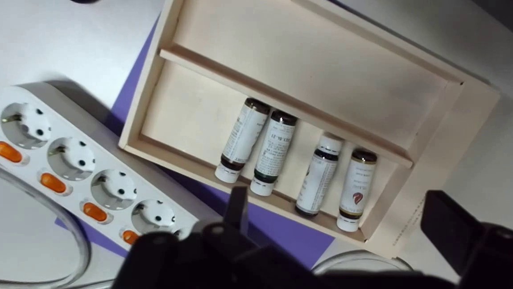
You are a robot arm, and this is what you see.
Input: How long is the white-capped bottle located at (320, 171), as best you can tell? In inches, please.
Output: 3.2 inches
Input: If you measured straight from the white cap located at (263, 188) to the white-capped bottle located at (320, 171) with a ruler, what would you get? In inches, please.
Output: 2.2 inches
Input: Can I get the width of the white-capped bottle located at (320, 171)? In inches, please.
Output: 0.9 inches
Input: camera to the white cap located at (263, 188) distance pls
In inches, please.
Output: 12.3 inches
